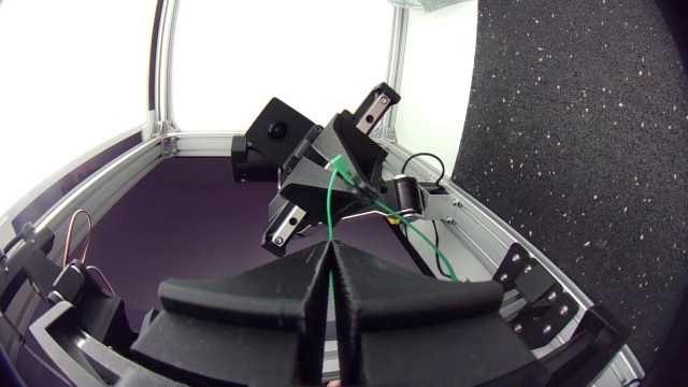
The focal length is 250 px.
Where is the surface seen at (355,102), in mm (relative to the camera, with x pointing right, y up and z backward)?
(70, 259, -775)

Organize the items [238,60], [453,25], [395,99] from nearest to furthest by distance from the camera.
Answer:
1. [395,99]
2. [453,25]
3. [238,60]

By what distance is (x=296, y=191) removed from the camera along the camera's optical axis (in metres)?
0.163

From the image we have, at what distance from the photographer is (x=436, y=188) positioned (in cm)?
47.6

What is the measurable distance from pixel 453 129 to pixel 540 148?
24.3cm

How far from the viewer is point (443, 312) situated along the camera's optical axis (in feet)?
0.123

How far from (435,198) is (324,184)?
37.6cm

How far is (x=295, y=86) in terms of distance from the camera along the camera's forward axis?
0.717 meters

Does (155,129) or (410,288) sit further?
(155,129)

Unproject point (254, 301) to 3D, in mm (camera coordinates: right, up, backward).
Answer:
(-14, -21, -38)

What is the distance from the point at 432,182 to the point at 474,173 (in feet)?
0.371

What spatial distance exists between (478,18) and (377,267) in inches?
20.85

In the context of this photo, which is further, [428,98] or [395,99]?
[428,98]

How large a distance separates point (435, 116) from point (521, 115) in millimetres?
273

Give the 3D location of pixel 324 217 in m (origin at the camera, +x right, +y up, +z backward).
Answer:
(-0.007, -0.026, -0.175)

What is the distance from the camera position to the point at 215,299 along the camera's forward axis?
0.122 feet

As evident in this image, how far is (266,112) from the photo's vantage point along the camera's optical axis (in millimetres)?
189

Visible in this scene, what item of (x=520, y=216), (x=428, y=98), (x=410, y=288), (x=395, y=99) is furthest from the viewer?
(x=428, y=98)

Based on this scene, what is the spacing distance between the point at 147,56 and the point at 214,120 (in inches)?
12.59

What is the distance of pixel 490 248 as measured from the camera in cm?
34.1

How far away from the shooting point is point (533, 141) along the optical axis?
0.277 metres

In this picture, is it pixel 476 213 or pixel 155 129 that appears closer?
pixel 476 213

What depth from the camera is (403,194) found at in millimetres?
438
